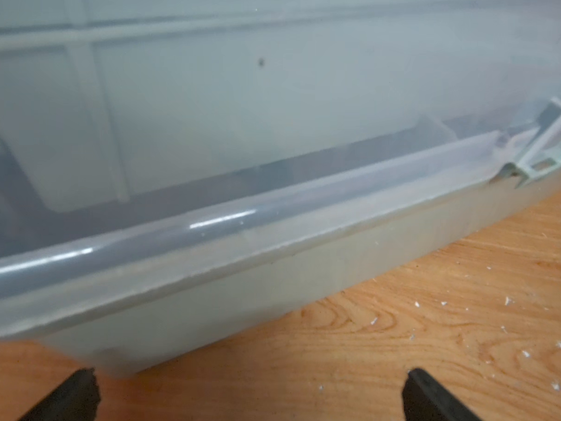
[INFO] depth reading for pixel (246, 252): 3.0 inches
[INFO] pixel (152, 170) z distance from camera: 3.2 inches
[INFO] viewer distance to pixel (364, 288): 8.2 inches
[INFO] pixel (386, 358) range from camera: 7.2 inches
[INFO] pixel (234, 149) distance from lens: 3.5 inches
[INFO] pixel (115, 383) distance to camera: 5.7 inches
